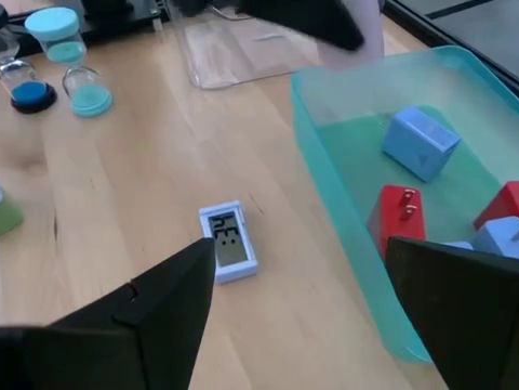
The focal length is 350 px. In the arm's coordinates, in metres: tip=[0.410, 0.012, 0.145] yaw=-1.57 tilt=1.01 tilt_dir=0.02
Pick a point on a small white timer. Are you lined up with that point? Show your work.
Small white timer: at (222, 217)
Going straight down, the gripper lands at: (294, 366)
Error right in the image: about -0.057 m
Error up in the image: about 0.110 m
Image right, in the arm's axes = (cos(yaw), sin(yaw)) = (cos(-1.57), sin(-1.57)) = (0.001, -1.000)
Image up, in the arm's axes = (-sin(yaw), cos(yaw)) = (1.000, 0.001)
Move = error right * image right + error up * image up = -0.057 * (0.001, -1.000) + 0.110 * (1.000, 0.001) = (0.110, 0.057) m
Target = tip + move = (0.410, 0.012) + (0.110, 0.057) = (0.520, 0.069) m
Distance to move = sqrt(0.110^2 + 0.057^2) = 0.124 m
Lined up (within 0.02 m)? 0.124 >= 0.02, so no
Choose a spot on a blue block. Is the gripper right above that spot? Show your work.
Blue block: at (421, 142)
Going straight down, the gripper lands at: (294, 366)
Error right in the image: about 0.116 m
Error up in the image: about 0.172 m
Image right, in the arm's axes = (cos(yaw), sin(yaw)) = (cos(-1.57), sin(-1.57)) = (0.001, -1.000)
Image up, in the arm's axes = (-sin(yaw), cos(yaw)) = (1.000, 0.001)
Move = error right * image right + error up * image up = 0.116 * (0.001, -1.000) + 0.172 * (1.000, 0.001) = (0.172, -0.116) m
Target = tip + move = (0.410, 0.012) + (0.172, -0.116) = (0.582, -0.104) m
Distance to move = sqrt(0.172^2 + (-0.116)^2) = 0.207 m
Lined up (within 0.02 m)? 0.207 >= 0.02, so no
